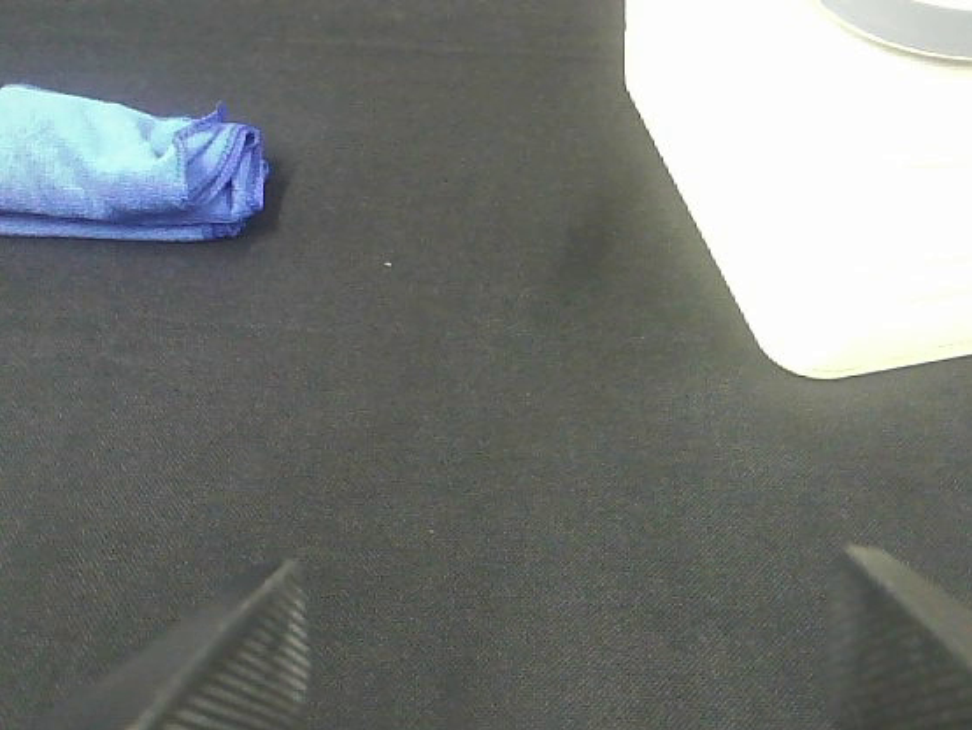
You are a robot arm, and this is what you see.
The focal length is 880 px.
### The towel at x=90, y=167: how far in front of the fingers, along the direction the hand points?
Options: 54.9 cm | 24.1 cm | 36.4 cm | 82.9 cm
36.4 cm

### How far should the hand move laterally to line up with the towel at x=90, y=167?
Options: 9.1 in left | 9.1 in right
9.1 in left

